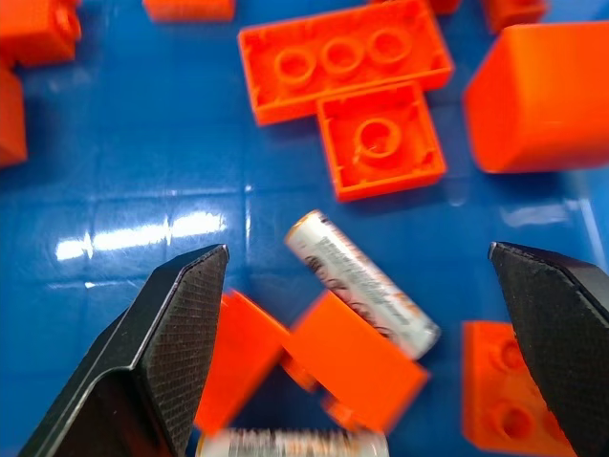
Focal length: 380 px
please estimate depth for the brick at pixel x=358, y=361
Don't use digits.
Four inches.
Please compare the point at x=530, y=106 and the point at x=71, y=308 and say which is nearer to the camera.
The point at x=530, y=106.
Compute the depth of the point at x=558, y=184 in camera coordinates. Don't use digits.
Five inches.
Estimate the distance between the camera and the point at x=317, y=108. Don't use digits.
Five inches.
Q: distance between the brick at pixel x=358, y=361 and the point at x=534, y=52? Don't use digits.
Four inches.
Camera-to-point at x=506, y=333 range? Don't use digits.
Four inches.
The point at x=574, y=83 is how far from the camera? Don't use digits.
Four inches.
